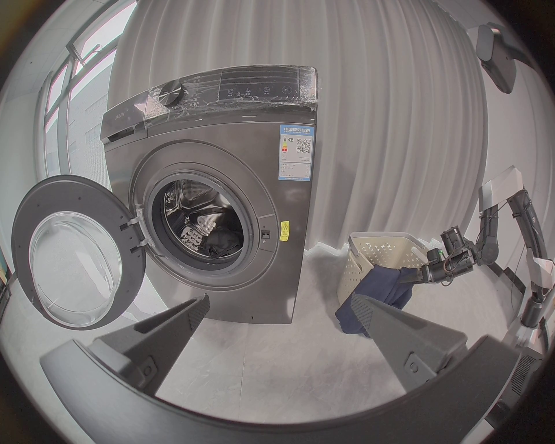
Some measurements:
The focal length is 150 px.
will need to grip the blue label located at (296, 151), how wide is it
In cm, please. Just the number.
=> 6.5
Work out how far the blue label located at (296, 151) is from the camera's viewpoint. In cm, please. Just the number.
=> 27.6
